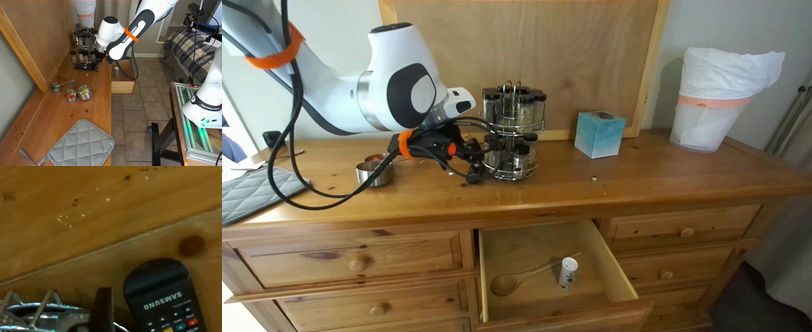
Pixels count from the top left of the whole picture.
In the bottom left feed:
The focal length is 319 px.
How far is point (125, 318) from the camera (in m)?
0.253
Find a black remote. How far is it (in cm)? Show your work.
Position in the image: (169, 310)
Opposite edges: (137, 325), (199, 307)
Span in the image = √((199 − 137)² + (325 − 307)²) = 65 px
True span ≈ 4.4 cm
Distance from the camera = focal length × true span ÷ span in the image = 319 × 4.4 ÷ 65 = 21.6 cm
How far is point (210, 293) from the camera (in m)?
0.230
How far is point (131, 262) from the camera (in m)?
0.216
